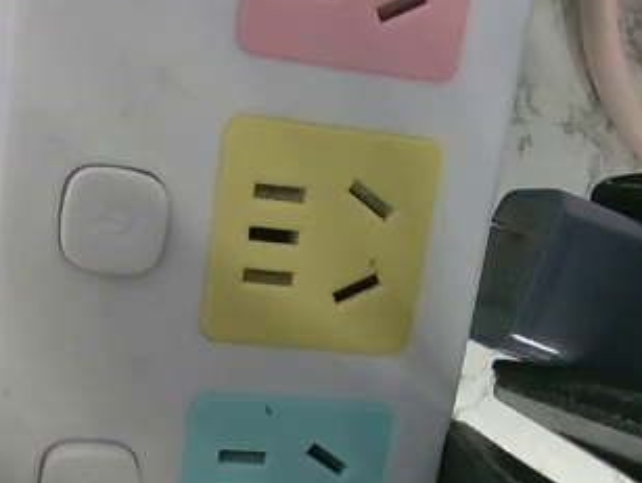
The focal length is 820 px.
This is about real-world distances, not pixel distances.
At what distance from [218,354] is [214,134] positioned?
3.2 centimetres

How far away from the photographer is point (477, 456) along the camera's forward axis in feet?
0.41

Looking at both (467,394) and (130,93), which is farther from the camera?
(467,394)

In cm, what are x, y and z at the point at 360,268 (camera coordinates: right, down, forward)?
(0.6, 0.4, 12.8)

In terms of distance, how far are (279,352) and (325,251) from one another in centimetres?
1.7

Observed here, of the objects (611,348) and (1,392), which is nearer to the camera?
(1,392)

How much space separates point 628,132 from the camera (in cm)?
19.6

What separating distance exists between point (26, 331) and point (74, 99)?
3.4 centimetres

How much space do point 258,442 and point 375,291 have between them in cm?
3.0

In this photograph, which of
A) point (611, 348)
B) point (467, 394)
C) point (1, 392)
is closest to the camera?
point (1, 392)

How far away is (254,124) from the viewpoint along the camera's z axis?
121mm

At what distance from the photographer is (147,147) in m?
0.12

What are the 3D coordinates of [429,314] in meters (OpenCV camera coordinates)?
(0.017, 0.012, 0.132)

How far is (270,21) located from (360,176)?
26 mm

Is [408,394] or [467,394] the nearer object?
[408,394]

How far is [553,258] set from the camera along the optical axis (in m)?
0.14

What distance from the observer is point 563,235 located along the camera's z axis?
0.14 meters

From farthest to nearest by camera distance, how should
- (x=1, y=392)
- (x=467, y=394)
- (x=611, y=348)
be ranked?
(x=467, y=394) > (x=611, y=348) > (x=1, y=392)

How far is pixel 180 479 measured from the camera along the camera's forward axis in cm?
12.2

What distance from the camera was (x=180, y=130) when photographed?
0.385ft

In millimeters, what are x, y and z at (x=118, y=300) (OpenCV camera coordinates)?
(-30, 8, 117)

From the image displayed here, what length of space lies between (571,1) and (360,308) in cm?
9.6

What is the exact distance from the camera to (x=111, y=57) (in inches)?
4.49
